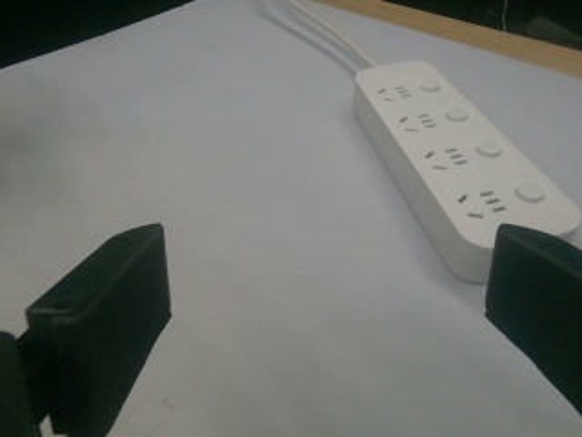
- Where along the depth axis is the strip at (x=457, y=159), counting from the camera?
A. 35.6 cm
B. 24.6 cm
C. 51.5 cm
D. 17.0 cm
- B.
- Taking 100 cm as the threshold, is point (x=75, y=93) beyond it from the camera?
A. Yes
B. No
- B.
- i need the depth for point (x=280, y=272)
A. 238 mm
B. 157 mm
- A.
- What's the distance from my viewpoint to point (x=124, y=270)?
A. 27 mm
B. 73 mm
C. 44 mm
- B.
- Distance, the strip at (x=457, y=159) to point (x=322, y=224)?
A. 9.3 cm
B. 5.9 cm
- A.
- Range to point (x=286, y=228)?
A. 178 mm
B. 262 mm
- B.
